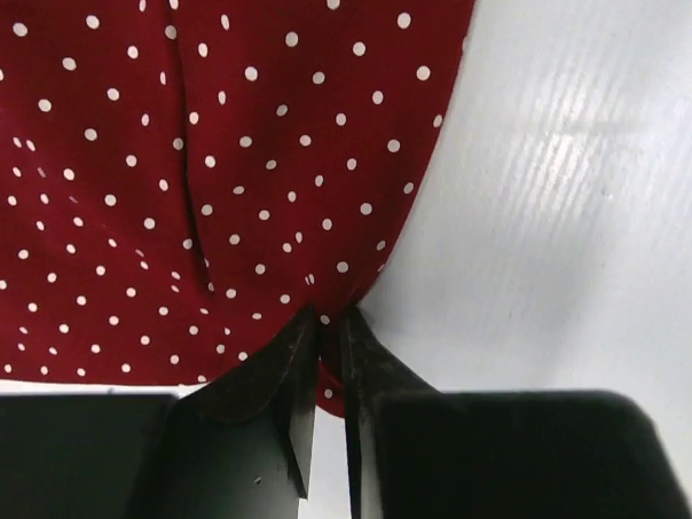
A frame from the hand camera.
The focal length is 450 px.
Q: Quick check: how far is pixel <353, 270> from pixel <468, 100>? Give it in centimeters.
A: 5.7cm
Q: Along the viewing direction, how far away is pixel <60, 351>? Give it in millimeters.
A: 162mm
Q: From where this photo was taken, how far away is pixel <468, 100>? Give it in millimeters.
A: 114mm
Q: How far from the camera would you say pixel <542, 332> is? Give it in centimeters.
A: 13.8cm
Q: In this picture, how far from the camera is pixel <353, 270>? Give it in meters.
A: 0.137m
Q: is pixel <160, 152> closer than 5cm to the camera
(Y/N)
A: N
